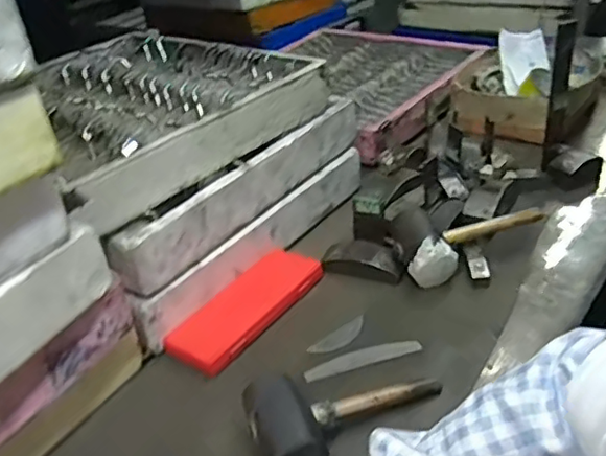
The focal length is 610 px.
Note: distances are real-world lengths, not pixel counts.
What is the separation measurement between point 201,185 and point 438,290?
1.267 ft

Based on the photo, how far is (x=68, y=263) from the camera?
2.125 feet

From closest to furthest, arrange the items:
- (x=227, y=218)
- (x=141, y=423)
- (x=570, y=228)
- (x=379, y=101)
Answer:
(x=141, y=423) < (x=227, y=218) < (x=570, y=228) < (x=379, y=101)

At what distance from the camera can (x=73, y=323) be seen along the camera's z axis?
681 millimetres

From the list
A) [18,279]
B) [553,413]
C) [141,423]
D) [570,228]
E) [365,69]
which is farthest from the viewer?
[365,69]

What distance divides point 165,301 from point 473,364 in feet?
1.389

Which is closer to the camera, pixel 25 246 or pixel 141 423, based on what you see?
pixel 25 246

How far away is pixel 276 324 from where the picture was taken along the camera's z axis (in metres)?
0.858

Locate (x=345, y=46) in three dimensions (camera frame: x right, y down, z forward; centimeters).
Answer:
(12.4, -53.3, 178.6)

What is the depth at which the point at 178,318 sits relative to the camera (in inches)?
33.92

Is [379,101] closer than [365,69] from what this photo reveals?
Yes

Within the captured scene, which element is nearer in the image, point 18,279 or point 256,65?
point 18,279

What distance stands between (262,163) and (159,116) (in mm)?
212

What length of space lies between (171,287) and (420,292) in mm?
361

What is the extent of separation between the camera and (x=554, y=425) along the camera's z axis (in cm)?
41.6

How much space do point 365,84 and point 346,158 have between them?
47.1 cm

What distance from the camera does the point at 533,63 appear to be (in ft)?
4.922

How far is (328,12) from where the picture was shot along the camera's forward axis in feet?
8.087

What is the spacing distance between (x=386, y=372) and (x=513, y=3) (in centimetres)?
139.3

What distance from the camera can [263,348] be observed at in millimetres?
827

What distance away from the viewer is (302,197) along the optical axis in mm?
1048

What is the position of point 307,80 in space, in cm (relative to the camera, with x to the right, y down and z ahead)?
(0.8, -24.4, 100.1)

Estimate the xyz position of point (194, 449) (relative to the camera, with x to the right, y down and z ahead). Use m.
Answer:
(-0.129, 0.263, 0.723)
